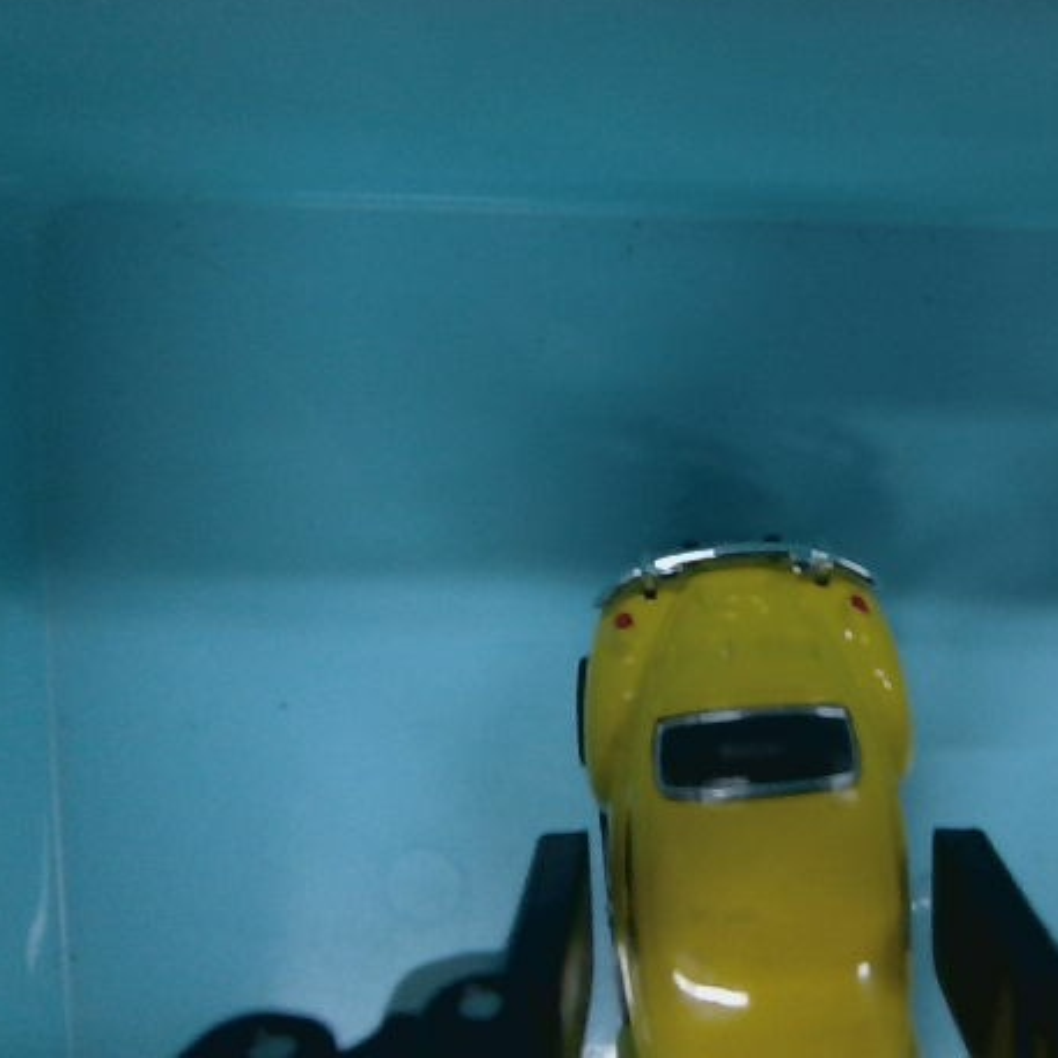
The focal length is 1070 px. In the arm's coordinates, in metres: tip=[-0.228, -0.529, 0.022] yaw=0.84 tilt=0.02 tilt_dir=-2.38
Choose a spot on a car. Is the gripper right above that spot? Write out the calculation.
Car: at (746, 728)
Where the gripper would land: (762, 897)
Gap right in the picture ≈ -0.002 m
Gap up in the picture ≈ 0.034 m
Picture right, in the arm's axes = (cos(yaw), sin(yaw)) = (cos(0.84), sin(0.84)) = (0.667, 0.745)
Picture up, in the arm's axes = (-sin(yaw), cos(yaw)) = (-0.745, 0.667)
Move = gap right × picture right + gap up × picture up = -0.002 × (0.667, 0.745) + 0.034 × (-0.745, 0.667) = (-0.027, 0.021) m
Target = tip + move = (-0.228, -0.529) + (-0.027, 0.021) = (-0.255, -0.508) m
Distance to move = √((-0.027)² + 0.021²) = 0.034 m
Lined up (within 0.02 m)? 0.034 ≥ 0.02, so no
